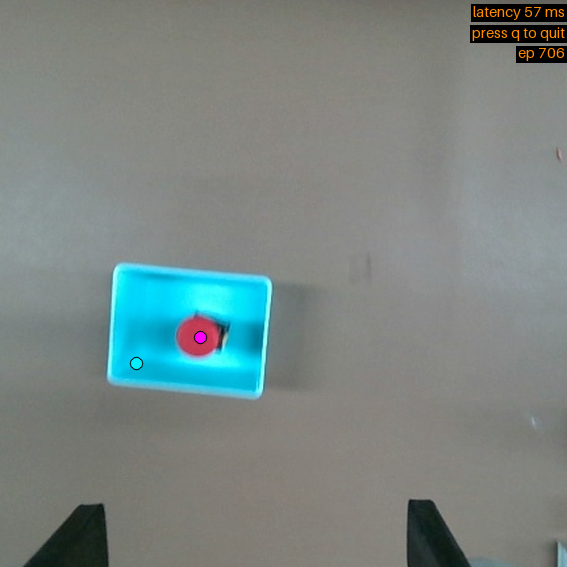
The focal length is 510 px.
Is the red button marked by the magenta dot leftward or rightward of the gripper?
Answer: left
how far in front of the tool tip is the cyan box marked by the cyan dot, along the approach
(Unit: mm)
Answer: 343 mm
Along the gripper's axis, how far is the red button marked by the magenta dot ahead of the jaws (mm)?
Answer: 288 mm
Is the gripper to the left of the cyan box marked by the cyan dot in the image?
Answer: nope
